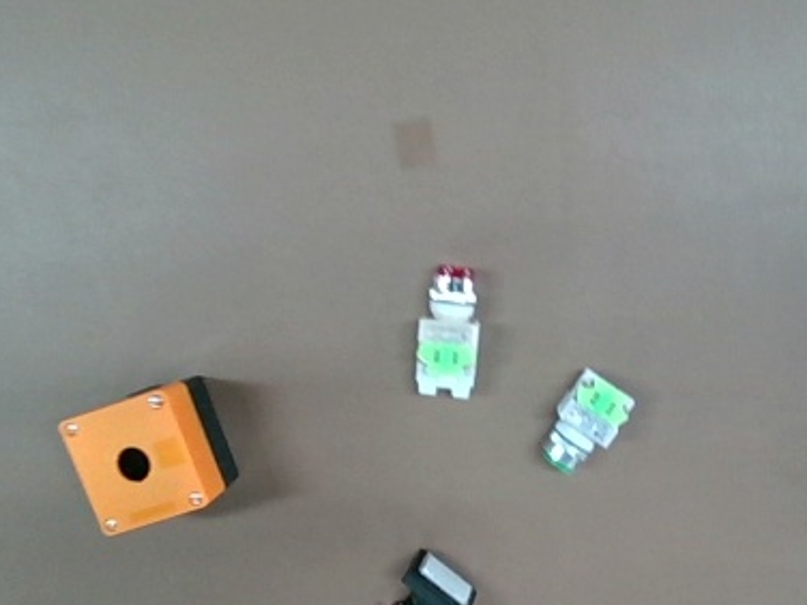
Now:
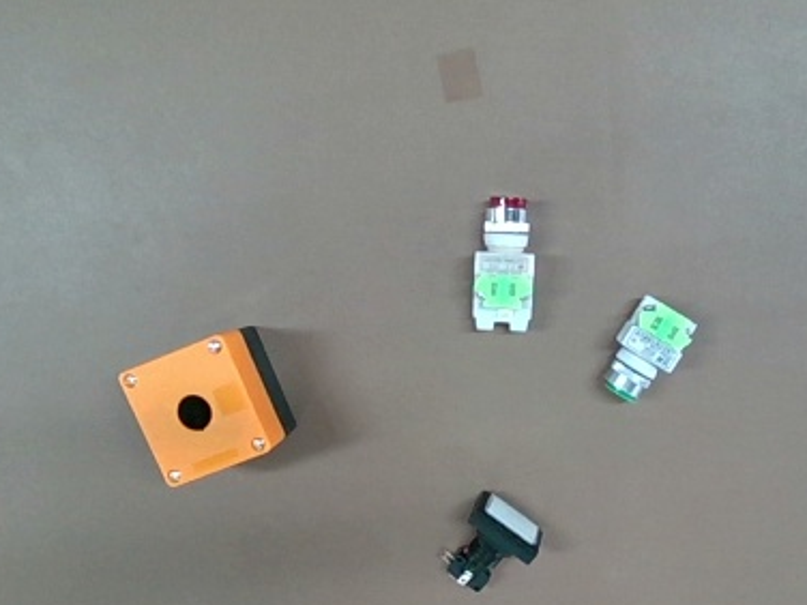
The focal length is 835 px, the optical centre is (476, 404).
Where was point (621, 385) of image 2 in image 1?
[558, 456]
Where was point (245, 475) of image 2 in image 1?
[182, 524]
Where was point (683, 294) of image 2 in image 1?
[623, 370]
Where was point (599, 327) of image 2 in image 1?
[540, 396]
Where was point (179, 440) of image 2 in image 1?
[116, 490]
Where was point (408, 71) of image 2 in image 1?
[366, 138]
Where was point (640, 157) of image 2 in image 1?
[589, 236]
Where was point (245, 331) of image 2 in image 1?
[191, 382]
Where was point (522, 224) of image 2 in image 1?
[467, 295]
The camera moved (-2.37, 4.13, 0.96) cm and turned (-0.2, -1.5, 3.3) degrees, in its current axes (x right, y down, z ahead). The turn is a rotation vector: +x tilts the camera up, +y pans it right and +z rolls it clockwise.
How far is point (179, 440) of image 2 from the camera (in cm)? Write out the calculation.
Same point in image 1: (116, 490)
Lens distortion: small
Corrected for the turn = (116, 490) rotated by (0.2, 1.5, -3.3) degrees = (147, 506)
Parallax in y = 506 − 440 = 66 px
Pixels from centre = 506 − 404 = 102 px
Depth = (focal length × move down − pixels from centre × move ahead) ÷ parallax = (835 × 4.13 − 102 × 0.96) ÷ 66 = (3448.55 − 97.92) ÷ 66 = 3350.63 ÷ 66 = 50.8 cm
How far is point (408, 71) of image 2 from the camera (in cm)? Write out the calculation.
Same point in image 1: (366, 138)
Lens distortion: small
Corrected for the turn = (366, 138) rotated by (0.2, 1.5, -3.3) degrees = (373, 142)
Parallax in y = 142 − 71 = 71 px
Pixels from centre = 142 − 404 = -262 px
Depth = (focal length × move down − pixels from centre × move ahead) ÷ parallax = (835 × 4.13 − (-262) × 0.96) ÷ 71 = (3448.55 − (-251.52)) ÷ 71 = 3700.07 ÷ 71 = 52.1 cm
